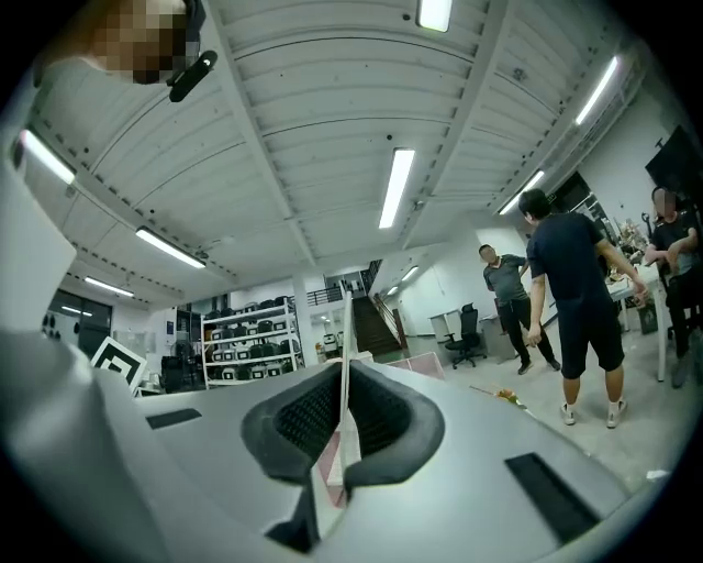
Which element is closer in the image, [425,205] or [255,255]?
[425,205]

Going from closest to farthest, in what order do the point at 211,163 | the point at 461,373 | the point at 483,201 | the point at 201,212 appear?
1. the point at 211,163
2. the point at 201,212
3. the point at 461,373
4. the point at 483,201

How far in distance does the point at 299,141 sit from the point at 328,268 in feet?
8.261

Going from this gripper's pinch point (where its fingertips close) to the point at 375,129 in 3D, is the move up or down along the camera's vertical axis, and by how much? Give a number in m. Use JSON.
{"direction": "up", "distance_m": 1.508}

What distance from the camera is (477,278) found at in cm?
286.3

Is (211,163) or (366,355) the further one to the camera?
(366,355)

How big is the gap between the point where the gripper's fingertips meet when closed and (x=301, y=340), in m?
3.216

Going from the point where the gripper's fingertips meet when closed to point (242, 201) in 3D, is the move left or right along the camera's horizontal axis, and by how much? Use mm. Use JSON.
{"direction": "left", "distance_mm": 1299}

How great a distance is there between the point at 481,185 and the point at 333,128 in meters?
2.667

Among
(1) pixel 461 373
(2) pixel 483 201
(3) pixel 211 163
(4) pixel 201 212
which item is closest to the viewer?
(3) pixel 211 163

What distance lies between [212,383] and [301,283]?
2738mm

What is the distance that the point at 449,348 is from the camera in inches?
107.22

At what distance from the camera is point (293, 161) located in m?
1.450

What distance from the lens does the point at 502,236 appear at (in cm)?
261.2

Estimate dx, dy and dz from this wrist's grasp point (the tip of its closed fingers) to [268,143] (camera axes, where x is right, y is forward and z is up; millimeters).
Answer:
(-743, 1090, 1304)

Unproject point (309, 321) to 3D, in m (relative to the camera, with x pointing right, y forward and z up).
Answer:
(-0.785, 3.122, -0.837)

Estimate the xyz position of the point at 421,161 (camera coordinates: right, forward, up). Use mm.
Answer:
(887, 1716, 1456)

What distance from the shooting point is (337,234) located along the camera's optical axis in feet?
9.527

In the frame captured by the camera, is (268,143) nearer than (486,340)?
Yes

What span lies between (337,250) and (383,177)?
180.9 cm

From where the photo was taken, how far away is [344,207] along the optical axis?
7.366ft

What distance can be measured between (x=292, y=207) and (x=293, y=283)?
173.9 cm

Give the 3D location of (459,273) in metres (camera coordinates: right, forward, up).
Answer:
(2.467, 3.330, 0.119)

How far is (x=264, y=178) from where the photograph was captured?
5.037 feet

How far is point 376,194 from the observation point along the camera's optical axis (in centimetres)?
216.0

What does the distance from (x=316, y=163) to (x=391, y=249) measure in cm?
245.3

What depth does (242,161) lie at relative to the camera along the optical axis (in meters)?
1.263
